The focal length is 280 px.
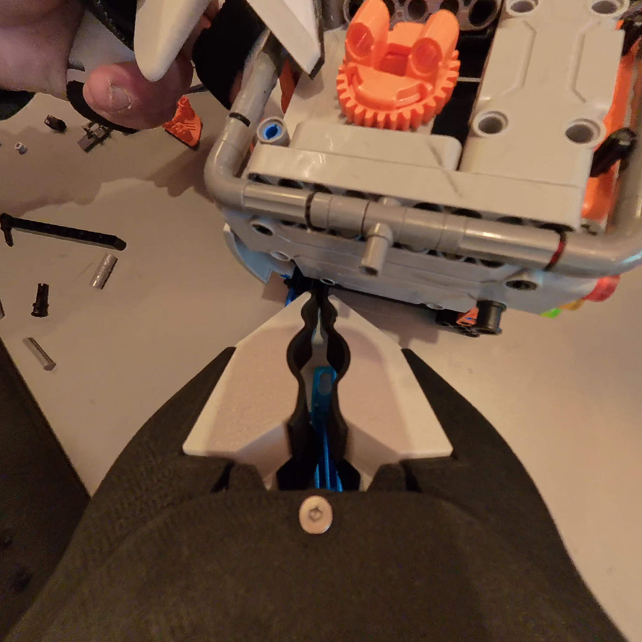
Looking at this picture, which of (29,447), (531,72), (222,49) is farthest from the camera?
(29,447)

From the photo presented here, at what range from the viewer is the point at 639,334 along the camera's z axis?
136 millimetres

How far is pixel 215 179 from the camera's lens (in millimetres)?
70

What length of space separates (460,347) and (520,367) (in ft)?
0.095

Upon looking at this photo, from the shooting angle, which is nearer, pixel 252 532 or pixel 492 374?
pixel 252 532

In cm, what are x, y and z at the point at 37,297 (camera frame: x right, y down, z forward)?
(-19.6, -1.6, 19.4)

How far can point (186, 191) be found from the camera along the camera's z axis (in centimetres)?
20.3

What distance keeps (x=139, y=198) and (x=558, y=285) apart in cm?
25.1

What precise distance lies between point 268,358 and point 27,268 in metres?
0.240

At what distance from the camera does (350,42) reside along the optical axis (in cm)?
6.9

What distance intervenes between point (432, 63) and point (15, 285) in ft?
0.950

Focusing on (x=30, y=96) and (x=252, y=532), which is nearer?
(x=252, y=532)

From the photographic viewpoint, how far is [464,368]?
0.145m

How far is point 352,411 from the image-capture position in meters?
0.073

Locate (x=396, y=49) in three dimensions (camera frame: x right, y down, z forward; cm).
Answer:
(1.9, -6.7, 7.0)

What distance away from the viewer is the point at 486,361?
0.144 meters

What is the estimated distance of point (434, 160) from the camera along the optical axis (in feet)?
0.200

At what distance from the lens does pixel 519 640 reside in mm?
37

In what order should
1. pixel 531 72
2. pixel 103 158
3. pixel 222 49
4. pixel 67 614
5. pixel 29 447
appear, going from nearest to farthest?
pixel 67 614, pixel 531 72, pixel 222 49, pixel 29 447, pixel 103 158

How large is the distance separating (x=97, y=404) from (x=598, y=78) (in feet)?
0.814

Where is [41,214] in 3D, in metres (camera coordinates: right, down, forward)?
(-0.220, -0.083, 0.220)

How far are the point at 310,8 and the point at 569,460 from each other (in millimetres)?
191
